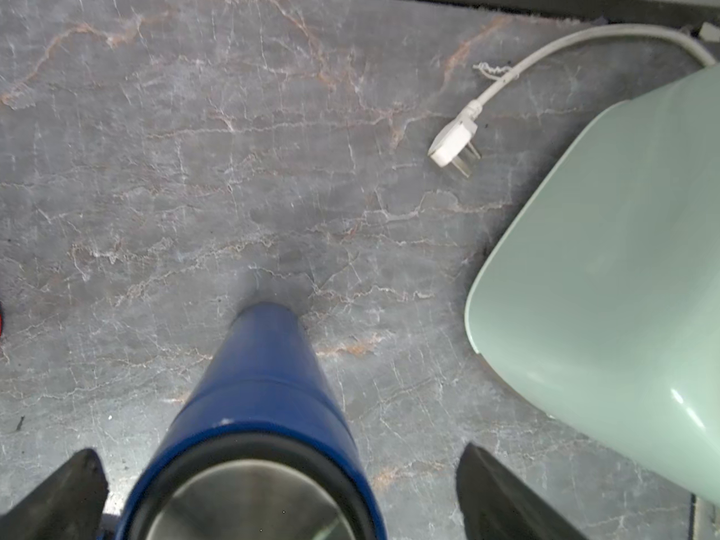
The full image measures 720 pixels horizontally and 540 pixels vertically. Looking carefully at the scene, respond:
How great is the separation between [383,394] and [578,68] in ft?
0.982

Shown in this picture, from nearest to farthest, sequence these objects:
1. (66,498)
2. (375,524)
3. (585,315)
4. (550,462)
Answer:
(66,498)
(375,524)
(585,315)
(550,462)

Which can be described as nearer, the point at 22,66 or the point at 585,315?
the point at 585,315

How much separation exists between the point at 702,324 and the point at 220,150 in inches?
11.30

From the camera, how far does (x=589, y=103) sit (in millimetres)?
354

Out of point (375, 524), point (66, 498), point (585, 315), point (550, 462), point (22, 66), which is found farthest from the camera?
point (550, 462)

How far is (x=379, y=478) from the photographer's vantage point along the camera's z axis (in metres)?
0.320

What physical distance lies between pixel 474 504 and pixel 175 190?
27.5 centimetres

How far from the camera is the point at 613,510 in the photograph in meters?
0.365

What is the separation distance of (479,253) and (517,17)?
0.188 m

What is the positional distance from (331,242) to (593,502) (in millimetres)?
291

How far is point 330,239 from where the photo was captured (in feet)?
1.009

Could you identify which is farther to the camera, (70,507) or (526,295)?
(526,295)

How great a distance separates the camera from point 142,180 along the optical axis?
0.892 feet

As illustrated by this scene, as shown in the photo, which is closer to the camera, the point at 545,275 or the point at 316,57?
the point at 545,275

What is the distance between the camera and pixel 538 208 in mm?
307

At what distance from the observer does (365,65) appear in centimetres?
31.1

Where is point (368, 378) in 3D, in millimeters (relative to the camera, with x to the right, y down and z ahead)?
(3, 82, 317)

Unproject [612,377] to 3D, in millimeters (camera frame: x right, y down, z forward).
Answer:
(110, 44, 199)

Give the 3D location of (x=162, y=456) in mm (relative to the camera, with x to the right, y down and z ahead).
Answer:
(-46, 41, 82)

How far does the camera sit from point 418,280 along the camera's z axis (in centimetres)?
32.5

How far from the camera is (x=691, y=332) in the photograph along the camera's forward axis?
177 millimetres

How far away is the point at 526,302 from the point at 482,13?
23.0 centimetres
